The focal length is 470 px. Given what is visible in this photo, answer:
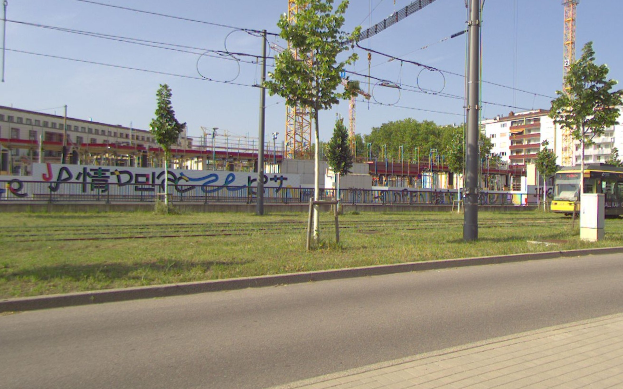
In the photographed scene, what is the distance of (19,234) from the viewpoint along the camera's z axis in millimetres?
12097

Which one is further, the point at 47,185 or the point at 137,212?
the point at 47,185

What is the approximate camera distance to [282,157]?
48719 millimetres

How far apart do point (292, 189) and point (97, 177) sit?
1551 cm

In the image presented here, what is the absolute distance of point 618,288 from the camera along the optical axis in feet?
22.5

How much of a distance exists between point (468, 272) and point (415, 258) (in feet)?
3.31

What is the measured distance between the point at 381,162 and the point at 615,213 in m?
27.6

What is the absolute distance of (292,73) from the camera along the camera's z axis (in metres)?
10.2

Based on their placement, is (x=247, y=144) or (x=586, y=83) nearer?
(x=586, y=83)

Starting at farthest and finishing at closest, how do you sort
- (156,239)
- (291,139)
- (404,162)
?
(404,162), (291,139), (156,239)

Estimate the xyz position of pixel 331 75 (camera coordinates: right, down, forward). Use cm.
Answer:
(46, -257, 1041)

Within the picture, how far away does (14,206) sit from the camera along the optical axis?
21.9 meters

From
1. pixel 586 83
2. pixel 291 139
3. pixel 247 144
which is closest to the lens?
pixel 586 83

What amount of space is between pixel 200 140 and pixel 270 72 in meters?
35.8

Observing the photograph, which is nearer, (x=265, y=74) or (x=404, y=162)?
(x=265, y=74)

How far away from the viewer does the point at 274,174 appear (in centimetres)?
4074

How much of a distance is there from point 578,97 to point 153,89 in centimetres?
1849

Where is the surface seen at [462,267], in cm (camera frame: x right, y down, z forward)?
(275, 128, 843)

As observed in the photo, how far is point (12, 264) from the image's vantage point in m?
7.40

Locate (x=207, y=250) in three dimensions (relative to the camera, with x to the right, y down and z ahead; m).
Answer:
(-2.11, 1.09, 9.71)

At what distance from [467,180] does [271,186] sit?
29.3 m

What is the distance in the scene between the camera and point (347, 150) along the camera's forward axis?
27.8 metres

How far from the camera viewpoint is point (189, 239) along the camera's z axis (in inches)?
491
